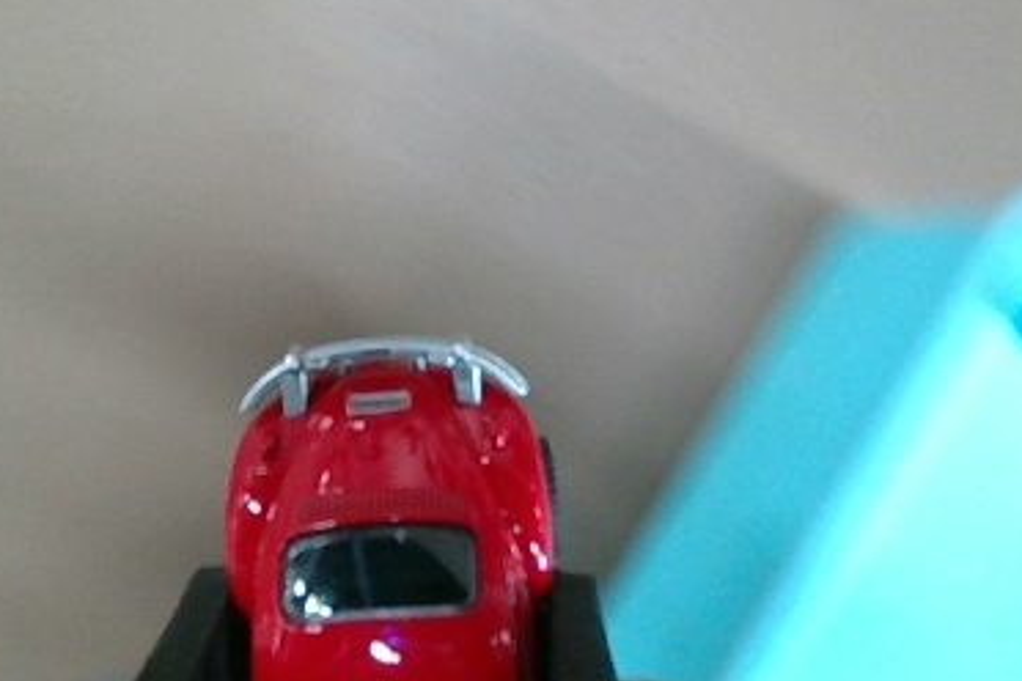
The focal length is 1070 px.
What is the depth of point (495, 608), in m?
0.129
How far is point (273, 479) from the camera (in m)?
0.144
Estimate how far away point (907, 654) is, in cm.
31.2
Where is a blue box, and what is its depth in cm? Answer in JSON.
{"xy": [1004, 517], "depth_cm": 30.8}
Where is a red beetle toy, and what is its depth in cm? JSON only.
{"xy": [388, 498], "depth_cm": 13.2}
